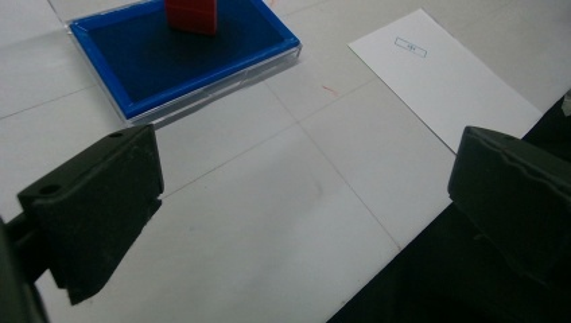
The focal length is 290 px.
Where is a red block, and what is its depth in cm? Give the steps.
Position in the image: (191, 23)
Endpoints: (167, 17), (216, 17)
Span in pixels = 216 - 167 = 49 px
True span ≈ 3.3 cm
Distance from the camera = focal length · true span / span in pixels = 290 · 3.3 / 49 = 19.5 cm
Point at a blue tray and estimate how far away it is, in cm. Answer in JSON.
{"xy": [155, 62], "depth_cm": 18.9}
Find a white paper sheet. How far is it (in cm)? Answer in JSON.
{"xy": [453, 90], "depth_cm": 24.9}
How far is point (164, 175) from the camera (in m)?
0.172
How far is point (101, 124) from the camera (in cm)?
17.9
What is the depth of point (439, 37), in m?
0.278
